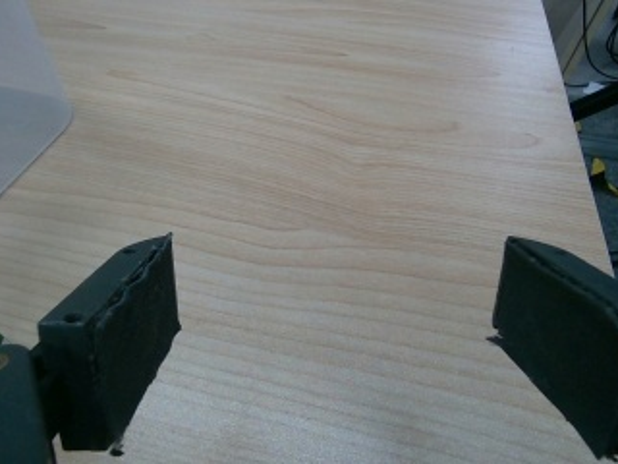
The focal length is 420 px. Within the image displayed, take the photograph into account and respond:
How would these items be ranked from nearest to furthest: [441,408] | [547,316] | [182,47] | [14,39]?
1. [547,316]
2. [441,408]
3. [14,39]
4. [182,47]

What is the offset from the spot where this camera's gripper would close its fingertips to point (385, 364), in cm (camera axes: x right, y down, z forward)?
(2.0, 3.9, 3.4)

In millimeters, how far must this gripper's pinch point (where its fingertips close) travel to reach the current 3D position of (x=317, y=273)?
58

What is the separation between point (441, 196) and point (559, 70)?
5.94 inches

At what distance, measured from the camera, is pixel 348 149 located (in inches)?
8.57

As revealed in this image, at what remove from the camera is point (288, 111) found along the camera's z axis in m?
0.24

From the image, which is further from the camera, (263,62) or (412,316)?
(263,62)

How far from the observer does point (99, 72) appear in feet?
0.86

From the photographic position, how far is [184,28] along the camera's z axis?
0.30 m

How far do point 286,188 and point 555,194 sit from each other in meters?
0.13

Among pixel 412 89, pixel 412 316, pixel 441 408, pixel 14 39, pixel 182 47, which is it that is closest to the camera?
pixel 441 408

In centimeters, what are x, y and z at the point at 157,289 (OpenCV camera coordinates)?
(-3.1, 1.2, 8.5)

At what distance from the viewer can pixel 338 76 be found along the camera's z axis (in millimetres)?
262

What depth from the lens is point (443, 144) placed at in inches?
8.75

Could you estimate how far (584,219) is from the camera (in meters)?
0.19

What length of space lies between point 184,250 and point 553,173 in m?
0.18

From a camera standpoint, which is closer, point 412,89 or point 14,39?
point 14,39

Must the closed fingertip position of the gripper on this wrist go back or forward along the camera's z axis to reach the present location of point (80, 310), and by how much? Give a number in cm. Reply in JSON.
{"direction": "back", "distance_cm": 4.8}

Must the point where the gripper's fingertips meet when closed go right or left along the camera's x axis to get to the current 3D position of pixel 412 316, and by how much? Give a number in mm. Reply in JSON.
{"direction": "right", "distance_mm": 33}

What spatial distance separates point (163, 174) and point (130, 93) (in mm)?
79

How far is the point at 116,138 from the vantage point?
0.723ft

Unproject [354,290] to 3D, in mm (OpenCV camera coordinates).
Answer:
(18, 23, 165)

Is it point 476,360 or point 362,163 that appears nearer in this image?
point 476,360

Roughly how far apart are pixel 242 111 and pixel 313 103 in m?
0.04

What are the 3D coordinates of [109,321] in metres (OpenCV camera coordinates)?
(-0.032, 0.014, 0.065)

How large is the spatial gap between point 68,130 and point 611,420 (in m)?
0.25

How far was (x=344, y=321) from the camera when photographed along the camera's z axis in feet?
0.51
